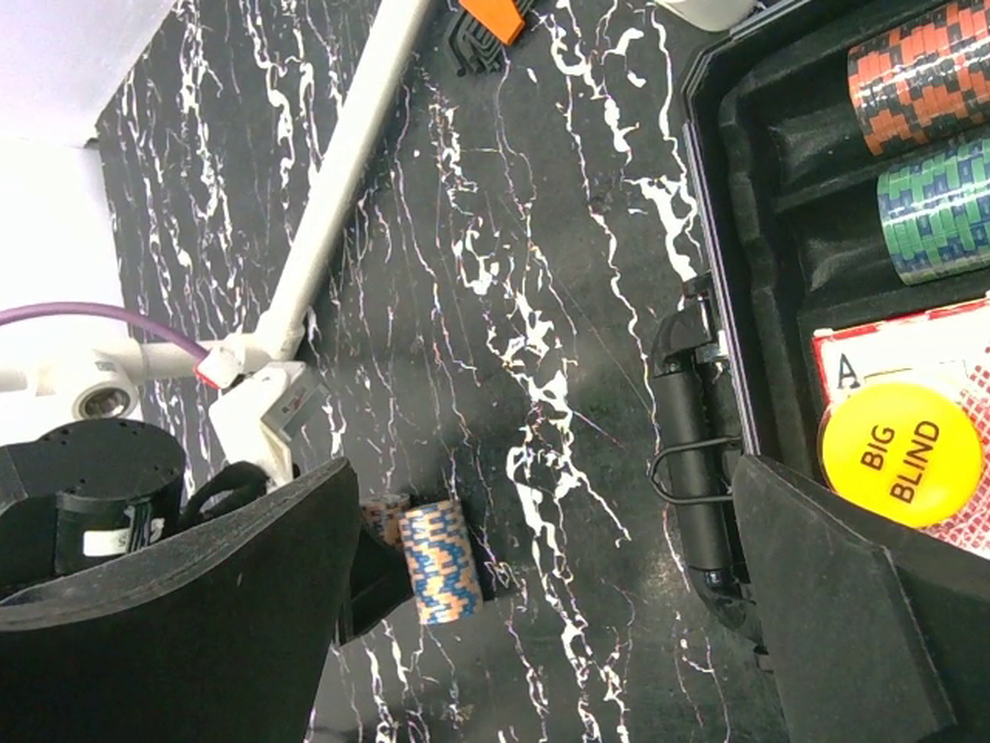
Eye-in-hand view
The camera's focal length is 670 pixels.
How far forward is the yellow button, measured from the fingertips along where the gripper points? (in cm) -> 4.1
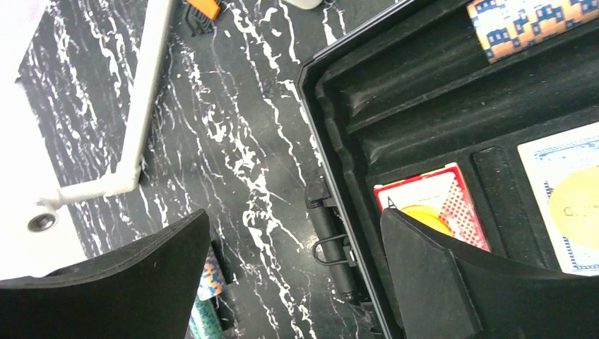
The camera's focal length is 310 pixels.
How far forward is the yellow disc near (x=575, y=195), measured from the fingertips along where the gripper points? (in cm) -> 1.7
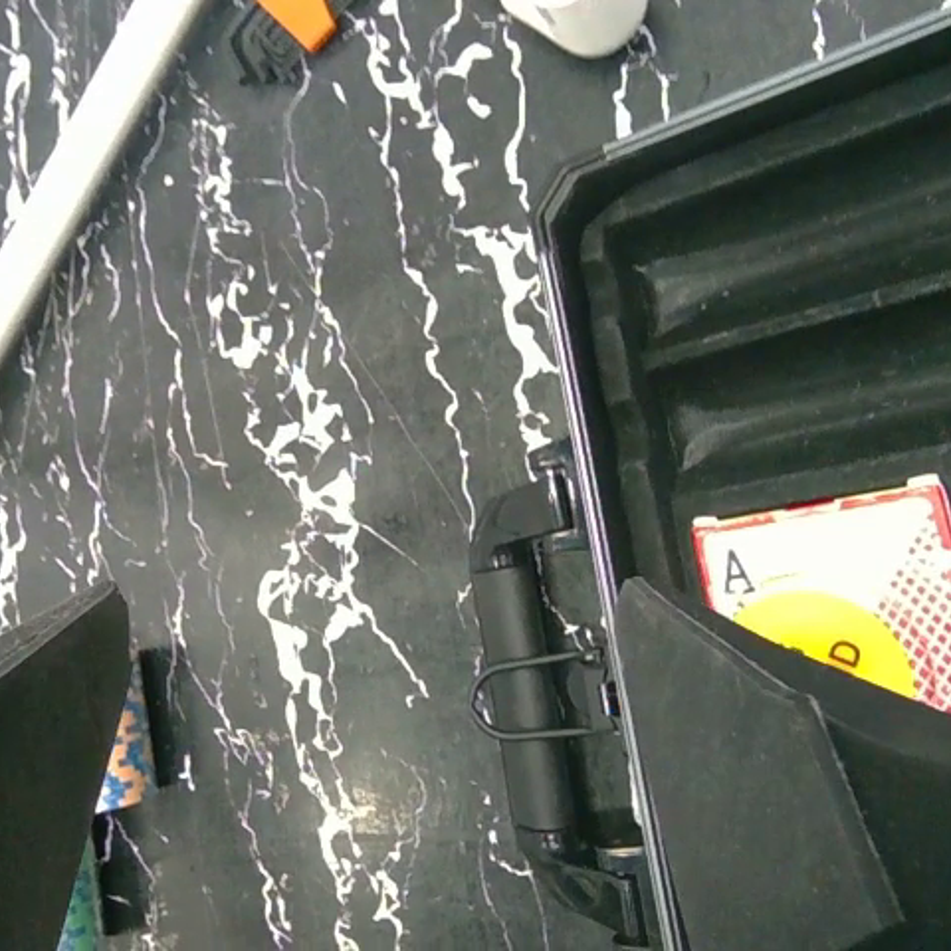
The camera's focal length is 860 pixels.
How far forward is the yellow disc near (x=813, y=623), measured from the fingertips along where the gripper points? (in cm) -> 3.3
